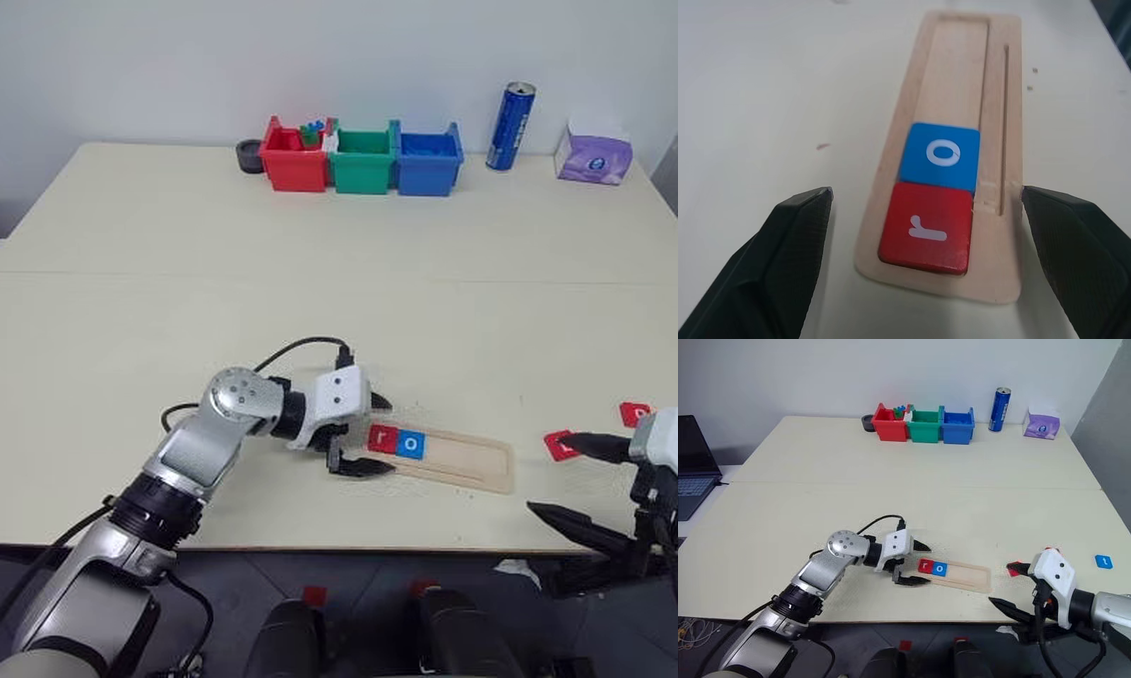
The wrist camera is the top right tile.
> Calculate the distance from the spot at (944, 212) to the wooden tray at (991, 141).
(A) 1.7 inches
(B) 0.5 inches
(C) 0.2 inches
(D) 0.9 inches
A
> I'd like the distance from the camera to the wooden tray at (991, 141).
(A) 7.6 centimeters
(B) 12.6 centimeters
B
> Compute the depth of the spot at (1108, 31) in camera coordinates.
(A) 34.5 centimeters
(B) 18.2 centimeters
B
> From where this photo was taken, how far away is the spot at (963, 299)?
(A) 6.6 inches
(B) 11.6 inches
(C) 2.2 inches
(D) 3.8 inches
D
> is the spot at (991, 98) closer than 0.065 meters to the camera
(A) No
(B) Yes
A
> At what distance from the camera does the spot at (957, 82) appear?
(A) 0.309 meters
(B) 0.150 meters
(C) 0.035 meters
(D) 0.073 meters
B
